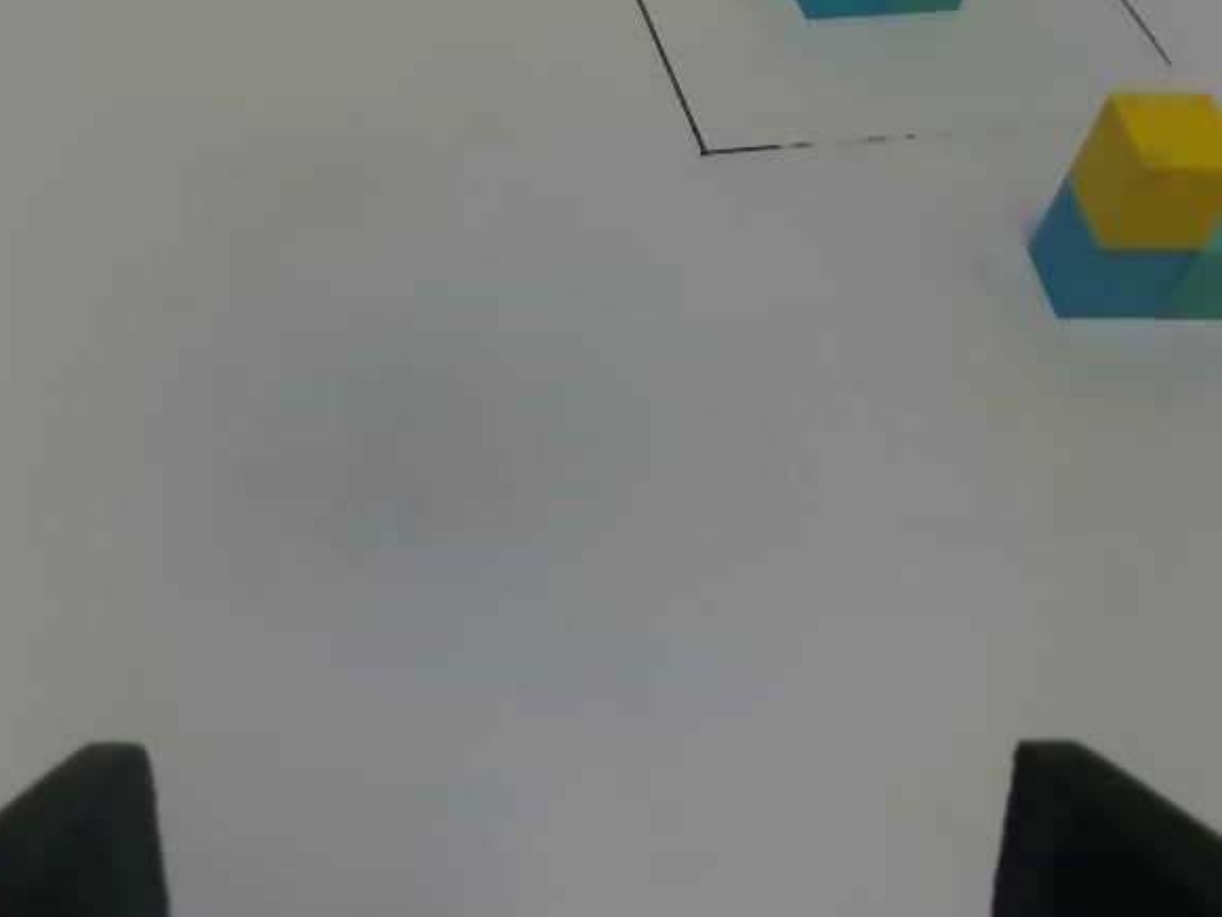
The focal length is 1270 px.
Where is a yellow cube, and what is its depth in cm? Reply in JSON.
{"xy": [1149, 160], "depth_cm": 44.5}
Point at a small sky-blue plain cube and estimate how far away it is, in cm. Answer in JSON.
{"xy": [1092, 280], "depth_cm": 49.1}
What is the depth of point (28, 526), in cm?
39.8
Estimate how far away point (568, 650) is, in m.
0.39
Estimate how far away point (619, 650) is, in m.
0.39
